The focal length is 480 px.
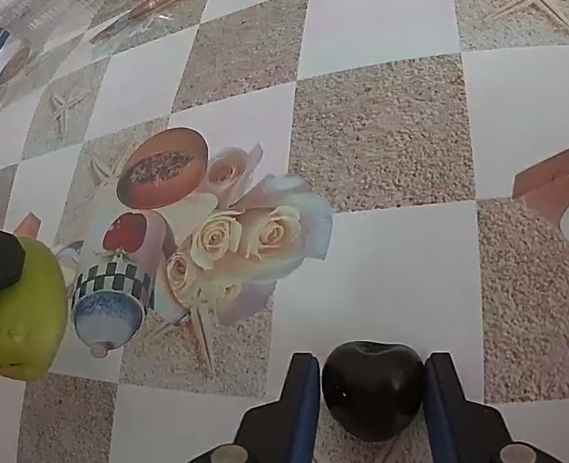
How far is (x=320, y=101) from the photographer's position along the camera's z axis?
7.14 inches

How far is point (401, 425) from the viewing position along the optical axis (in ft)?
0.37

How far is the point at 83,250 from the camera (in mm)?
214

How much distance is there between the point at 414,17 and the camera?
0.588ft

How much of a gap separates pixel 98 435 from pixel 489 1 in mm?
237

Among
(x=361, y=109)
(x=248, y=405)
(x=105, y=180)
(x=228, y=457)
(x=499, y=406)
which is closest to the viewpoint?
(x=228, y=457)

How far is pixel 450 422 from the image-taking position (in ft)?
0.27

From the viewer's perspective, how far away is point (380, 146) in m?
0.16

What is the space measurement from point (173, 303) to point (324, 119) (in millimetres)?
90

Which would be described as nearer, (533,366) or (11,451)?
(533,366)

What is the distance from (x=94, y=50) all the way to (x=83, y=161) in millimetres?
102

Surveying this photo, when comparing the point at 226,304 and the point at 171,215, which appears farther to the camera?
the point at 171,215

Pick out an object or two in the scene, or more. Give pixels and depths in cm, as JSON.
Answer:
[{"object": "smooth checkered printed tablecloth", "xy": [392, 116], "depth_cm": 16.4}]

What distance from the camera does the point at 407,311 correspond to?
13.5 centimetres

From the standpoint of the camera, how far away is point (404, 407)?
109 mm

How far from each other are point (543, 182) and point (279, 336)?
0.10 m

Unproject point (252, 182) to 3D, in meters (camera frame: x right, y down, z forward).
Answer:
(-0.012, -0.018, 0.181)

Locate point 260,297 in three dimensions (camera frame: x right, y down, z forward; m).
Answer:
(-0.008, 0.022, 0.160)
